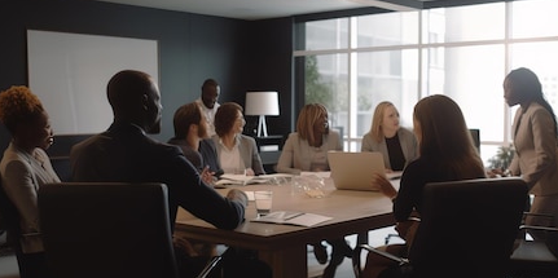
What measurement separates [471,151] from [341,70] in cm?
699

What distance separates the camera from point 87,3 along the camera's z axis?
868 cm

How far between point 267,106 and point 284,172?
4.60 m

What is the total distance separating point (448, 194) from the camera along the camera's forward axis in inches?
96.9

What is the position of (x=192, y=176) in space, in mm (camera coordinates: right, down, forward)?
(-304, 132, 2468)

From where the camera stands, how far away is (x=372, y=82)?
31.1 ft

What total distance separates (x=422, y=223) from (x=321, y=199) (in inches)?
52.5

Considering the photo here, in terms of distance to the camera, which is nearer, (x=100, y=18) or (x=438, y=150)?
(x=438, y=150)

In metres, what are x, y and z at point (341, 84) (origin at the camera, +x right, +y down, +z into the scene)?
(0.87, -0.76, 9.83)

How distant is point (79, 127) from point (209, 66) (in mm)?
2285

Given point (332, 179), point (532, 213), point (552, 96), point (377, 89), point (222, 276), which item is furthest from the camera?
point (377, 89)

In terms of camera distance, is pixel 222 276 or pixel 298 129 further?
pixel 298 129

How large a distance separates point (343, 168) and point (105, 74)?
17.7 ft

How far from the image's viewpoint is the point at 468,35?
8.43 metres

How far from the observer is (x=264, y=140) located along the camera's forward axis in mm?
9931

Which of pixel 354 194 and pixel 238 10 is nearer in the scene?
pixel 354 194

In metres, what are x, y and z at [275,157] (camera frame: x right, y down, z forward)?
(-0.05, 0.24, 9.18)

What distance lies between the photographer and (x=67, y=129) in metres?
8.41

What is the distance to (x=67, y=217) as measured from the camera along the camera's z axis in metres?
2.22

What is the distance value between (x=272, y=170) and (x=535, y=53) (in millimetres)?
3500

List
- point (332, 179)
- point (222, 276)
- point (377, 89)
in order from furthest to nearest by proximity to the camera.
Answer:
1. point (377, 89)
2. point (332, 179)
3. point (222, 276)

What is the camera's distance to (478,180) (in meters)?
2.52

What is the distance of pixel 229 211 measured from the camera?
261 centimetres
